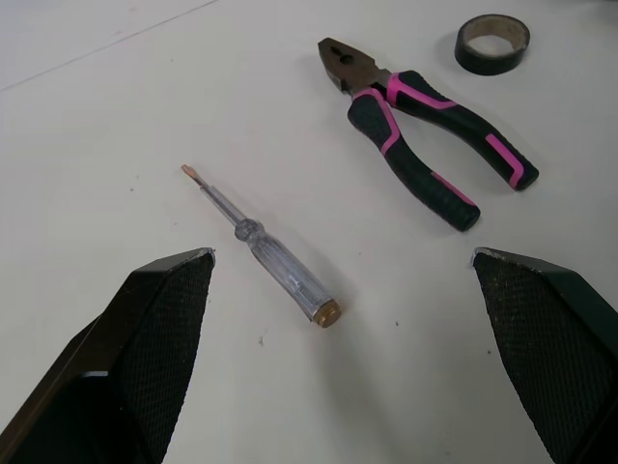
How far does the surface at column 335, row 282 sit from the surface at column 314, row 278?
The distance is about 12 millimetres.
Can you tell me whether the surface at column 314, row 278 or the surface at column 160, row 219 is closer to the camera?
The surface at column 314, row 278 is nearer.
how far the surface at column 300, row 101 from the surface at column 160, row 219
The distance is about 111 millimetres.
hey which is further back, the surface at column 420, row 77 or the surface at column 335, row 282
The more distant is the surface at column 420, row 77.
